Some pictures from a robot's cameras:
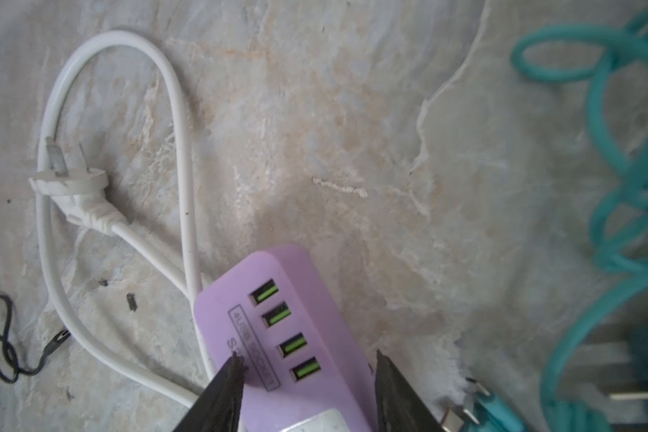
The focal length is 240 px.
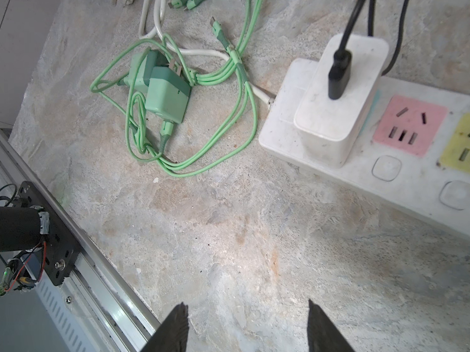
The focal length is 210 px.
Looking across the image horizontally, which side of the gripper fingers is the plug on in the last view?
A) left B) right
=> B) right
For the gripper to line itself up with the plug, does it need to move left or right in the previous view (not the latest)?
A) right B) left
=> B) left
